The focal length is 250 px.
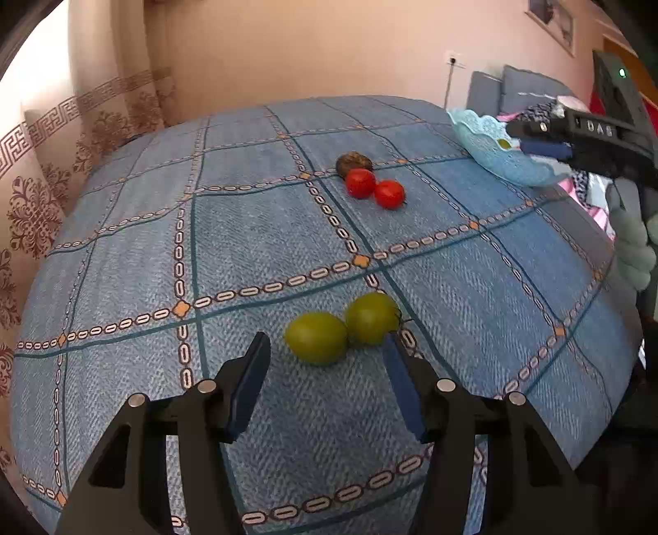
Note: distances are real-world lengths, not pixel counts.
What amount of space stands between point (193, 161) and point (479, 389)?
373 millimetres

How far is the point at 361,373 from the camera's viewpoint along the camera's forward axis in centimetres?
12.6

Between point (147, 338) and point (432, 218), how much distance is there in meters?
0.243

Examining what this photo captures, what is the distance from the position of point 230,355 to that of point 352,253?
4.26 inches

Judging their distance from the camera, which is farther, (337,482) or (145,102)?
(145,102)

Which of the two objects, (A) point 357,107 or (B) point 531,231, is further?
(A) point 357,107

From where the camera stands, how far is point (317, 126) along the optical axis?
1.159ft

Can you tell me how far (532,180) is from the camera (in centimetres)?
22.6

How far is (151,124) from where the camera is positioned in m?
0.562

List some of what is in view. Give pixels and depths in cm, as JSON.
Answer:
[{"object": "blue patterned tablecloth", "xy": [255, 231], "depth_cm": 19.5}, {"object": "basket", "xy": [494, 152], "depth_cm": 23.0}, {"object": "dark brown fruit", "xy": [354, 161], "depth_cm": 23.5}]

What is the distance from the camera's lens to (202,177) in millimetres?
245

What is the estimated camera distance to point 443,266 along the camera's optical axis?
0.176m

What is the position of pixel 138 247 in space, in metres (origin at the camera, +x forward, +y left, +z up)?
(0.175, 0.163, 0.021)

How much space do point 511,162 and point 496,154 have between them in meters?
0.021

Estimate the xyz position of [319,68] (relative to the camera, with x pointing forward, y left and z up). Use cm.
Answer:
(91.3, 3.2, 96.5)

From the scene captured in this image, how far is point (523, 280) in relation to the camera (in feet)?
0.549

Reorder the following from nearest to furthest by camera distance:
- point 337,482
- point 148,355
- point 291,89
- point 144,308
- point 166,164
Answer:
point 337,482 → point 148,355 → point 144,308 → point 166,164 → point 291,89

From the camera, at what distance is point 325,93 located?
3.362 ft
